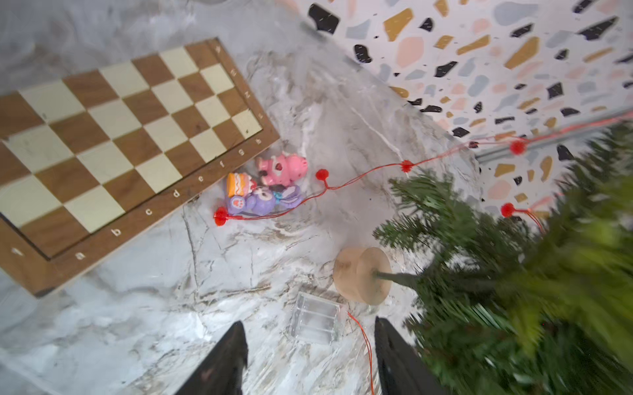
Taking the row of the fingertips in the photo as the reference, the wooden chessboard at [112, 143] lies above it.
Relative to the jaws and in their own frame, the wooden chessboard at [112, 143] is 0.16 meters left, 0.05 meters up and 0.12 meters forward.
